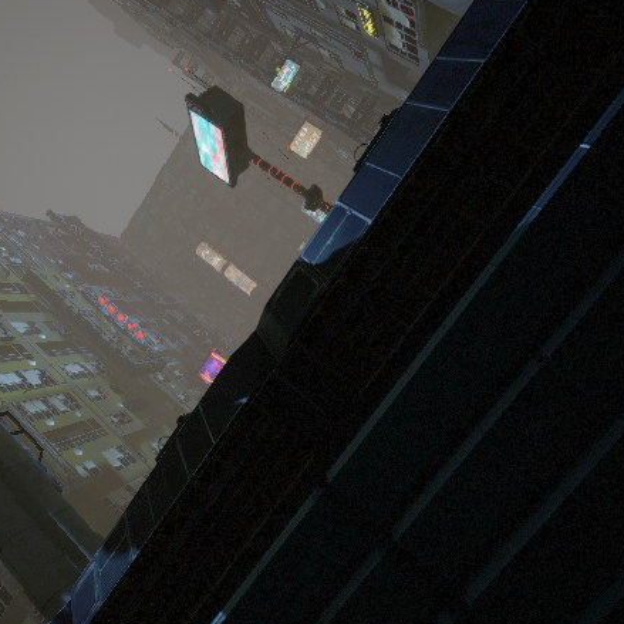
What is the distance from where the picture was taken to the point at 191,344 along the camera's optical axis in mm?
56503

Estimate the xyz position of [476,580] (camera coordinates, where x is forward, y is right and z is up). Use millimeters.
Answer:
(5012, 1765, -2885)

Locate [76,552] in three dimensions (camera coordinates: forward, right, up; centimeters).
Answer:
(1163, -605, -613)

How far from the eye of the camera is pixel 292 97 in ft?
104

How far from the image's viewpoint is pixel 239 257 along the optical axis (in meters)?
71.7

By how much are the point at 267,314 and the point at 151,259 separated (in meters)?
73.8

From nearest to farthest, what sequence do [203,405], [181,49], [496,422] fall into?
[496,422], [203,405], [181,49]

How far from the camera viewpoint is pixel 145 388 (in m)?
41.7

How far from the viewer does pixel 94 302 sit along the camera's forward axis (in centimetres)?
5021

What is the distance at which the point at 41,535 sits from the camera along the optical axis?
11340mm

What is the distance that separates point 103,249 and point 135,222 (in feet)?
52.0

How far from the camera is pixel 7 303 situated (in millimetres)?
40226

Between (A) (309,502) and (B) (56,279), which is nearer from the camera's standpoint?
(A) (309,502)

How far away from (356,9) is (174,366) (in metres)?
38.7

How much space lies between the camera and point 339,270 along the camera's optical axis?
5882 millimetres

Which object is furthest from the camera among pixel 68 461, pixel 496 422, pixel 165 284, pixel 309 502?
pixel 165 284

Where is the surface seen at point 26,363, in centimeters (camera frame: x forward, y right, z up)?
(3444, -2196, -390)

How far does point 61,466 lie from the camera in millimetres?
27691

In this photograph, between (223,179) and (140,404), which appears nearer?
(223,179)

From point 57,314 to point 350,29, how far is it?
3655 centimetres

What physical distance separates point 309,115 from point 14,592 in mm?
45428

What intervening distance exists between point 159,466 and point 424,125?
20.7 feet

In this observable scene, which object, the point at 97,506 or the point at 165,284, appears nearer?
the point at 97,506
